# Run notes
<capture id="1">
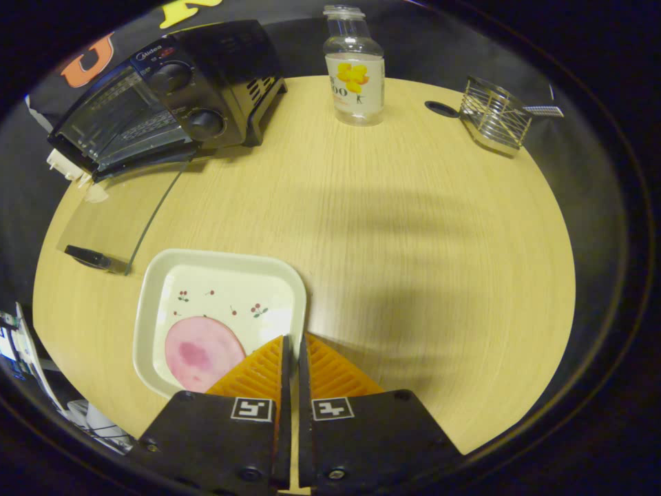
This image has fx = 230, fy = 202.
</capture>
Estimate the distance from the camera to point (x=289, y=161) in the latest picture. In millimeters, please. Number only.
208
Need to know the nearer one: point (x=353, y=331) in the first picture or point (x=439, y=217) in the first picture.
point (x=353, y=331) in the first picture
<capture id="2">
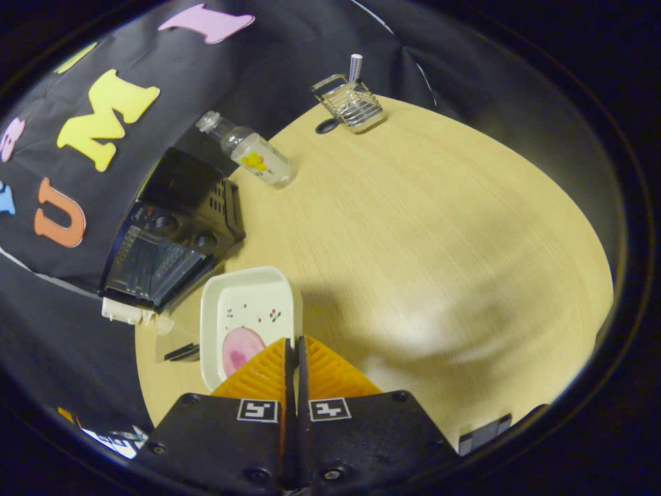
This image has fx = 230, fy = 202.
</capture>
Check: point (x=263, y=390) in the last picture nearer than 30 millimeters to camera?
no
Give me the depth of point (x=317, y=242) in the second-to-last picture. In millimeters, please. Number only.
170
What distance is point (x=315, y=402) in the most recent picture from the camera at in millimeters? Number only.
65
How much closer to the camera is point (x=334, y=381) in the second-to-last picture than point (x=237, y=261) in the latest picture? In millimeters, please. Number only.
258
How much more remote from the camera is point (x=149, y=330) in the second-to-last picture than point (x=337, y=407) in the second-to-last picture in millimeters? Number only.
75
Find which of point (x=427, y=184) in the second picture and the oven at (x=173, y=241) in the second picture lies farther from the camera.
oven at (x=173, y=241) in the second picture
